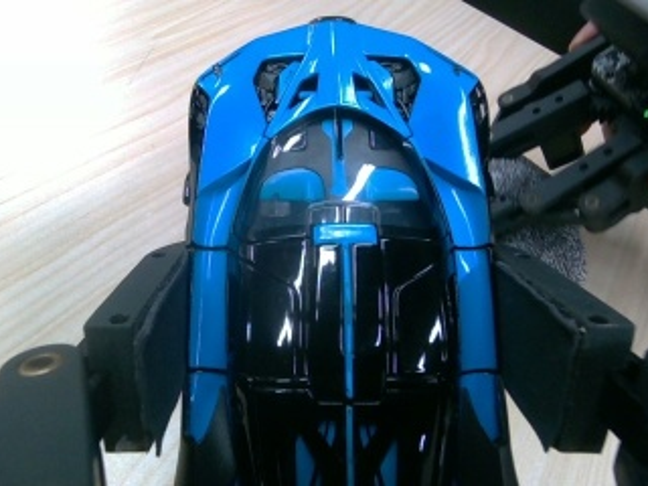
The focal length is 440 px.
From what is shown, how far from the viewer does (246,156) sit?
8.3 centimetres

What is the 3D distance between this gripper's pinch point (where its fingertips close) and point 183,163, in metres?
0.148

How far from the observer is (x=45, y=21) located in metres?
0.267

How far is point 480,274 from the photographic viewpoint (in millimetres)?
83

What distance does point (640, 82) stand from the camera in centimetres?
18.4

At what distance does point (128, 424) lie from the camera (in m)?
0.063

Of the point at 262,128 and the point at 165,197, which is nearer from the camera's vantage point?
the point at 262,128

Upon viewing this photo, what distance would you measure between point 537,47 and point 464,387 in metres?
0.432

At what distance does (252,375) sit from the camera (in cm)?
7.5

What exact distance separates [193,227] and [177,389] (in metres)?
0.030

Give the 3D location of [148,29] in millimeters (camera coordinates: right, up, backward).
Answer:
(-119, 145, -288)

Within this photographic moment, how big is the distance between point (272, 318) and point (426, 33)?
1.220 ft

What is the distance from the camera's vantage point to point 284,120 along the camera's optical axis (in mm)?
86

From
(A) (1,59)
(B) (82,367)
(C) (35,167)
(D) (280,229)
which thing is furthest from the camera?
(A) (1,59)

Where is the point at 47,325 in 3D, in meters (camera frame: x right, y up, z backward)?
(-0.109, -0.032, -0.165)

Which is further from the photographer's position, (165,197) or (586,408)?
(165,197)

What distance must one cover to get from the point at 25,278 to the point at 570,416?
19.2 centimetres

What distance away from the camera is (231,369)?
0.077m

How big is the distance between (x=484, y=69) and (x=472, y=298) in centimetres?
34.0

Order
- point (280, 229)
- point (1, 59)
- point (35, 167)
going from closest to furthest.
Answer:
point (280, 229)
point (35, 167)
point (1, 59)

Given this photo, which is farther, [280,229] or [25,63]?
[25,63]

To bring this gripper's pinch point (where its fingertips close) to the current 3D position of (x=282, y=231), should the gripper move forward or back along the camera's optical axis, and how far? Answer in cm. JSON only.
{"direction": "back", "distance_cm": 3.5}

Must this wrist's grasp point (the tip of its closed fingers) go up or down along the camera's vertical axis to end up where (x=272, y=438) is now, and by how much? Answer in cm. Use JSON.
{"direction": "down", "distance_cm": 2.6}

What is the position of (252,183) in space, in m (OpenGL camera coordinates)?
(-0.014, 0.011, -0.082)

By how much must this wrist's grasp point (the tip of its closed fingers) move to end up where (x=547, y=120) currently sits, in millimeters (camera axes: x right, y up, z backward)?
(102, 64, -97)

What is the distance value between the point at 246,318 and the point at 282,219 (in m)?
0.019

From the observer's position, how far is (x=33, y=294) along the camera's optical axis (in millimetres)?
170
